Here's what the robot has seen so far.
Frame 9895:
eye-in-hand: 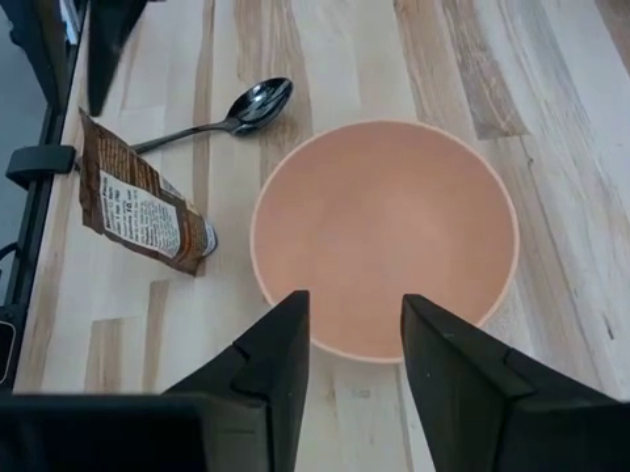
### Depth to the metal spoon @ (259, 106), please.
34.9 centimeters

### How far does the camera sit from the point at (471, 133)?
34.2 centimeters

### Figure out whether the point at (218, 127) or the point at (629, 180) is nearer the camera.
The point at (629, 180)

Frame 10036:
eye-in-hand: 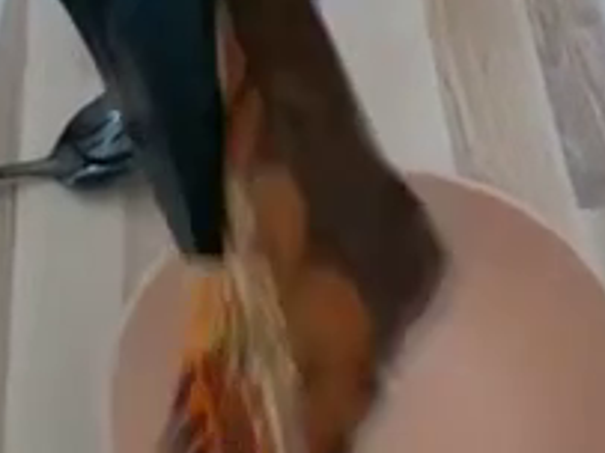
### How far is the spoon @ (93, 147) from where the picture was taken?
39.0 centimeters

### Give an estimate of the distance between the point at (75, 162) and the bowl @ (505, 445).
20.1 centimeters

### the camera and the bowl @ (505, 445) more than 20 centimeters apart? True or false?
True

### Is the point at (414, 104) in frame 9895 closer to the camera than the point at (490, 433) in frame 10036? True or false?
False

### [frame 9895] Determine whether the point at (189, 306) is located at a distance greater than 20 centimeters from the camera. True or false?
True

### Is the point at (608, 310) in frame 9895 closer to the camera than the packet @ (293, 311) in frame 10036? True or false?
False

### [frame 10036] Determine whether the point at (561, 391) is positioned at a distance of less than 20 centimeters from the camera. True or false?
False

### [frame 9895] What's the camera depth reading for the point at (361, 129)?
27.0 centimeters

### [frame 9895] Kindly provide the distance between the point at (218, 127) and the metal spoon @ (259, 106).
4.5 centimeters

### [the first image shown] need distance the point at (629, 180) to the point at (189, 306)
33.8 centimeters

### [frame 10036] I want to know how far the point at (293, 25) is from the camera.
13.7 centimeters

